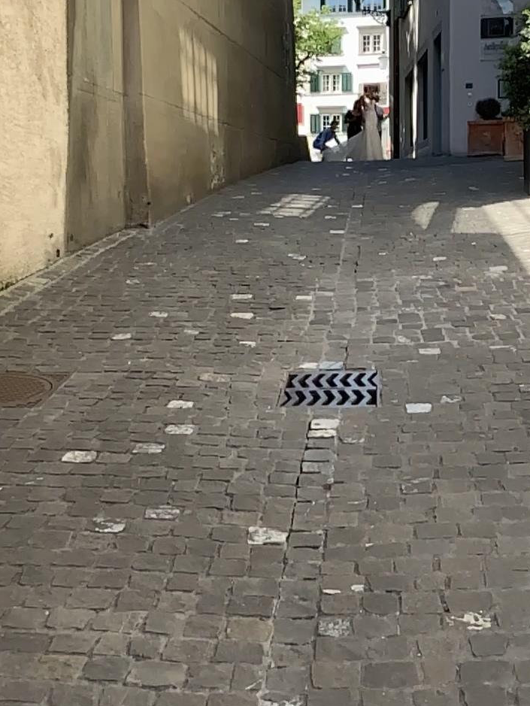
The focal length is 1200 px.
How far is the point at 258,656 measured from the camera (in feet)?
8.72

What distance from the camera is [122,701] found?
247cm

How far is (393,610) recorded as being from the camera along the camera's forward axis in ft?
9.31

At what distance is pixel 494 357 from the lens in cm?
491

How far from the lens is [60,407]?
443cm

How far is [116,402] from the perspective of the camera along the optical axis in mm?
4490

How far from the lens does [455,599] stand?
2.87m

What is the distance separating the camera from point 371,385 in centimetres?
463
